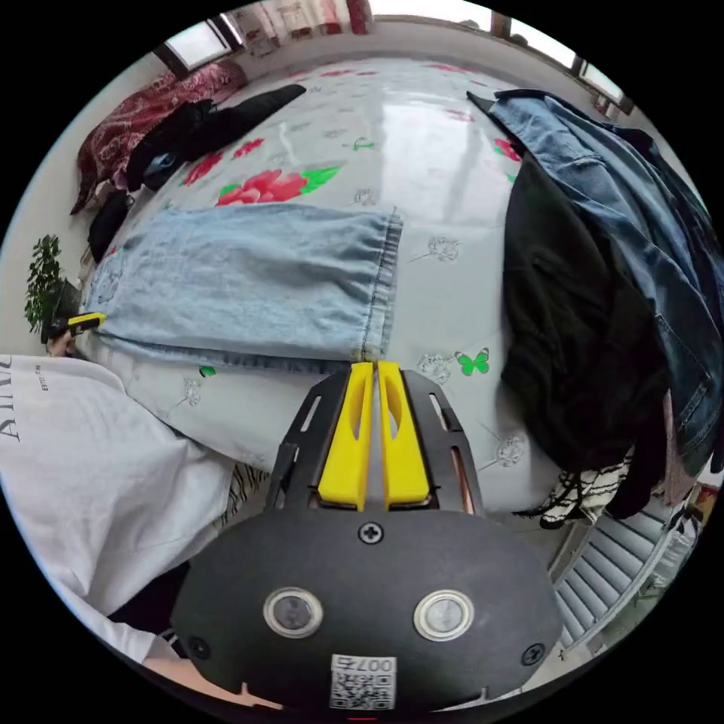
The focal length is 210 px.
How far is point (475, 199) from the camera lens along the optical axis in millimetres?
253

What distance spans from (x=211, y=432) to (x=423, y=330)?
0.345 meters

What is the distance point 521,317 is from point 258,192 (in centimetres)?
49.0

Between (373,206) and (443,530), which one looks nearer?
(443,530)

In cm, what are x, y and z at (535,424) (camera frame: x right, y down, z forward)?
(20.8, 6.4, 20.4)

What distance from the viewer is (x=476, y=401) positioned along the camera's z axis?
0.231 m

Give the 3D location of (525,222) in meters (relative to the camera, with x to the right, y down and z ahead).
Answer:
(0.248, -0.228, 0.222)

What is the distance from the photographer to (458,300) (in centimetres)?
24.5

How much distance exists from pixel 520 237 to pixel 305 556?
0.384m

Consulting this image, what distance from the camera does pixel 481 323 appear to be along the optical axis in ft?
0.786

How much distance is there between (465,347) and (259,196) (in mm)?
446

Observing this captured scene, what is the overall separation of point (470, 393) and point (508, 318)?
11.1 centimetres

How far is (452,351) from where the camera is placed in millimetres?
241

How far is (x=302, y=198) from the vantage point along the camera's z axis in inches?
11.05

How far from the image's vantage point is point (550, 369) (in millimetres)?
184

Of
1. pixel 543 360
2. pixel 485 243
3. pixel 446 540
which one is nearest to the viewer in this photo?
pixel 446 540

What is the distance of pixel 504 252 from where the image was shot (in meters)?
0.241

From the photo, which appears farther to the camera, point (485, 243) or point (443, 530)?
point (485, 243)

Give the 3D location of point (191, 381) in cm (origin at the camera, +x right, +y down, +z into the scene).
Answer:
(-27.7, 1.7, 27.9)

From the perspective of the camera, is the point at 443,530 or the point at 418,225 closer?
the point at 443,530

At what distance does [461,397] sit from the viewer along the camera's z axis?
23.4cm

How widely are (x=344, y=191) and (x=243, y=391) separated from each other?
0.344m

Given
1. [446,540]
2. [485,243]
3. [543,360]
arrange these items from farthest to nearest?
1. [485,243]
2. [543,360]
3. [446,540]
